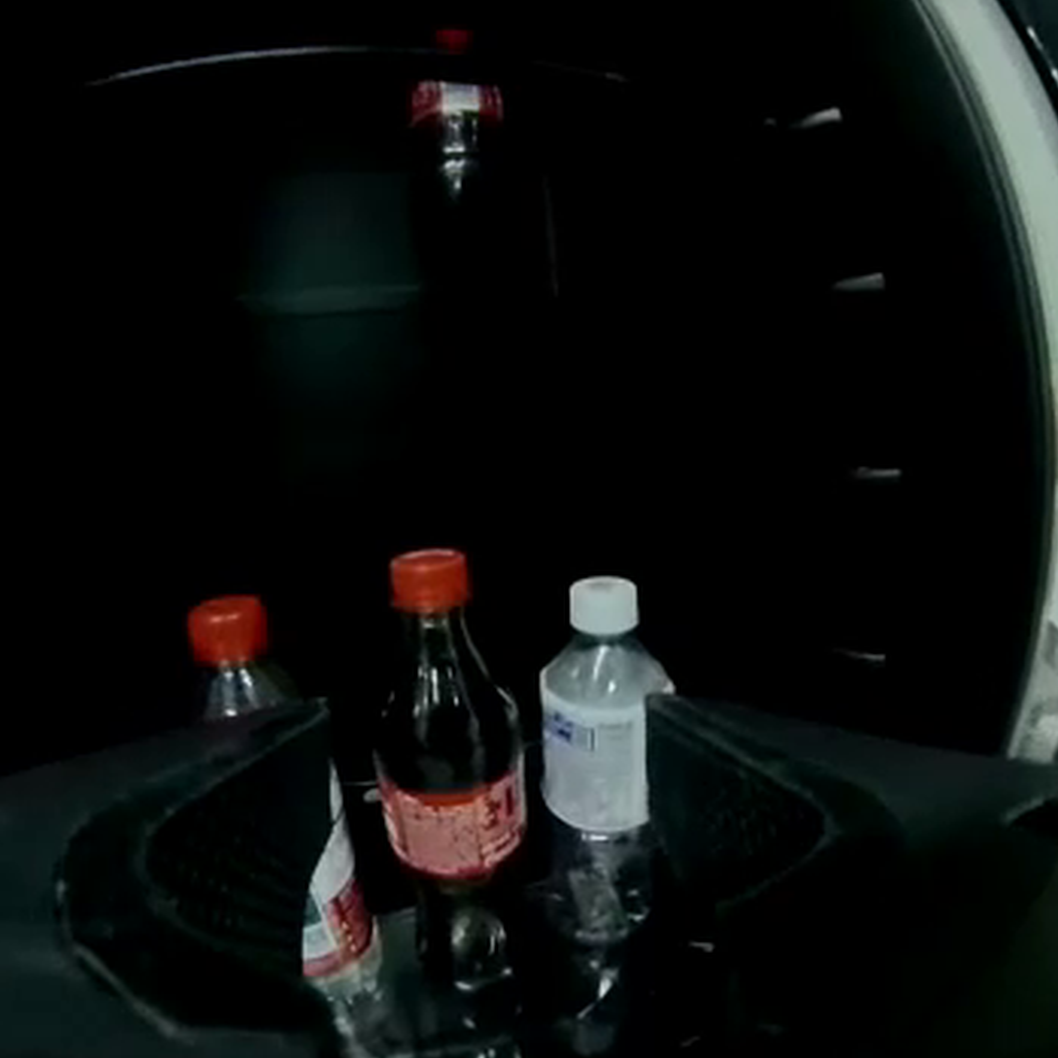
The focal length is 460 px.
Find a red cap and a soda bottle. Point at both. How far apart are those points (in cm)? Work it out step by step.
Red cap: at (431, 577), depth ≈ 16.1 cm
Soda bottle: at (453, 744), depth ≈ 15.0 cm
Gap across the image ≈ 6.1 cm
Depth gap = 16.1 - 15.0 = 1.1 cm
Straight-line distance = √(gap across the image² + depth gap²) = √(6.1² + 1.1²) = 6.2 cm
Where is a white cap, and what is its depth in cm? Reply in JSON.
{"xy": [601, 604], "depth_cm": 19.6}
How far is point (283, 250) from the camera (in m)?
0.319
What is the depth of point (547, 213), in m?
0.355
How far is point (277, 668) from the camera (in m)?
0.178
